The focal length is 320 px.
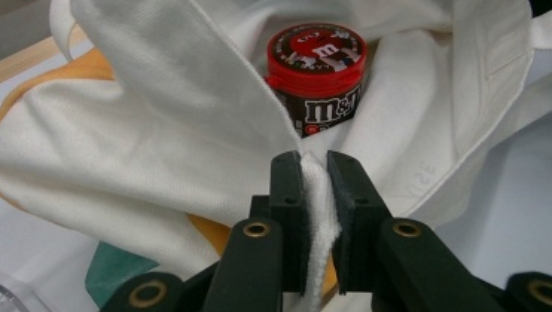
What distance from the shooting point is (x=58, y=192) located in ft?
0.446

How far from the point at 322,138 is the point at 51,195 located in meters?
0.150

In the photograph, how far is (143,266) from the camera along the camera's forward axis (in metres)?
0.172

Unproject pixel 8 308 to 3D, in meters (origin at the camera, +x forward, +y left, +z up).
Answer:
(0.185, 0.153, -0.087)

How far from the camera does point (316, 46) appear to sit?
0.665ft

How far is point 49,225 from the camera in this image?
0.220m

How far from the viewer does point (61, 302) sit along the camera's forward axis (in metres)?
0.184

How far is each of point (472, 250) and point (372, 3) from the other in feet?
0.621

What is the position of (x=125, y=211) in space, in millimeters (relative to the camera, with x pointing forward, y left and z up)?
(145, 68, -25)

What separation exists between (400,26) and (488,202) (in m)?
0.151

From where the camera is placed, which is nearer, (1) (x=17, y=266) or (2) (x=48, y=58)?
(1) (x=17, y=266)

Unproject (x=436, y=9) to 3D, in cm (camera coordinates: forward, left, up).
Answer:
(25.7, -12.9, 11.7)

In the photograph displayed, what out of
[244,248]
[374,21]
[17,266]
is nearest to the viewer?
[244,248]

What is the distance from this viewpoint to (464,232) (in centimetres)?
19.1

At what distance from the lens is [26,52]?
414 millimetres

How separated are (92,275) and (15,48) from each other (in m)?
1.958

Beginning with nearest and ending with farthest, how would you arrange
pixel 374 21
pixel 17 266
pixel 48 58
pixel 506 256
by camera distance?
pixel 506 256 < pixel 17 266 < pixel 374 21 < pixel 48 58

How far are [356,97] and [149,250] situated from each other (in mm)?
155

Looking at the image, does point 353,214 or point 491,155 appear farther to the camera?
point 491,155

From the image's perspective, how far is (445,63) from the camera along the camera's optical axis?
25.0cm

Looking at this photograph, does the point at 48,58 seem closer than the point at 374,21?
No

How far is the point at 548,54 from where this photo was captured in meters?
0.294

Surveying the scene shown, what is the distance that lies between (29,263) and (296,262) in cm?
20.7
